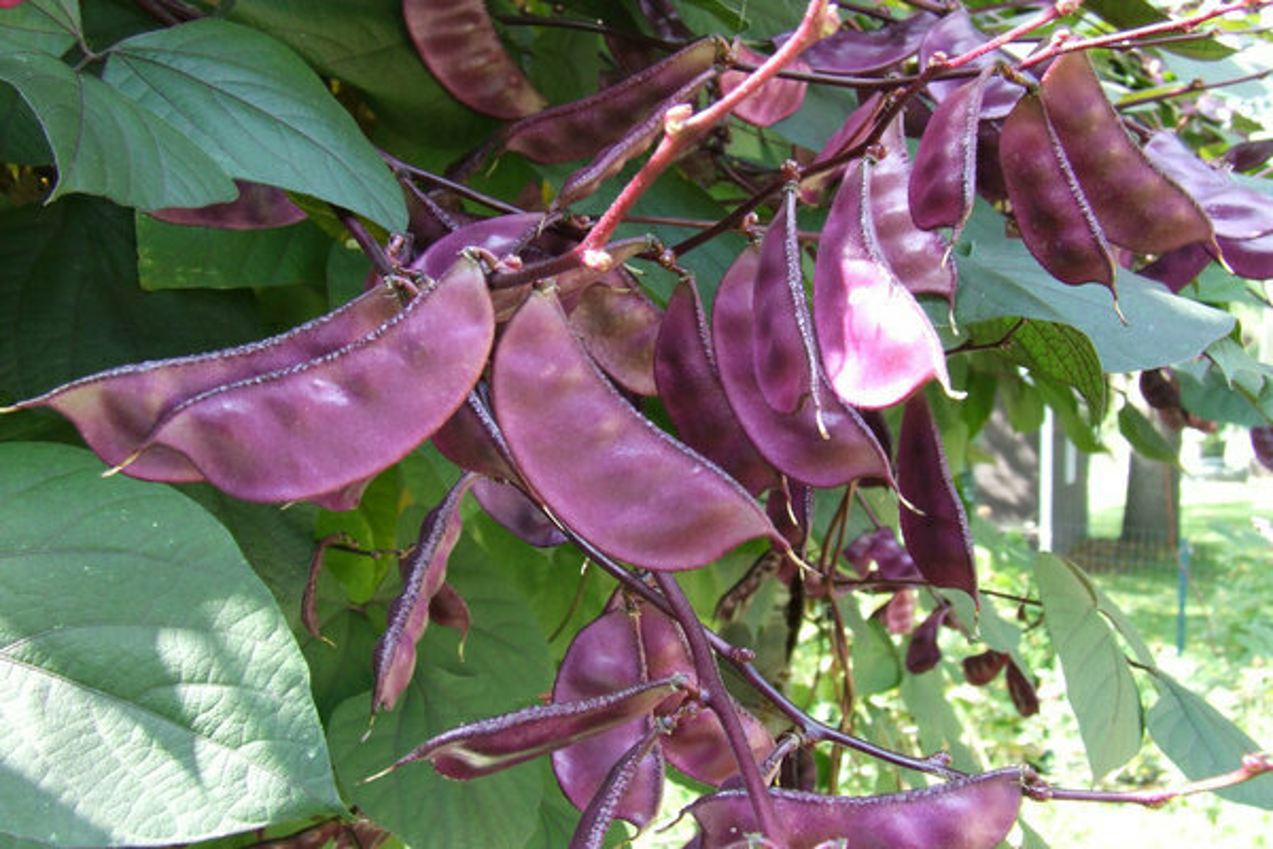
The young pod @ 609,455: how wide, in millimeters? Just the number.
26
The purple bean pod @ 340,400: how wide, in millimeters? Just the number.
24
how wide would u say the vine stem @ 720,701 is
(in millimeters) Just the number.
5
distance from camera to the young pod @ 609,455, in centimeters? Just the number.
36.9
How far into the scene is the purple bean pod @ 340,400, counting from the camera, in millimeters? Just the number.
350
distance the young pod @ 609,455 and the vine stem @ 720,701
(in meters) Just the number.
0.059
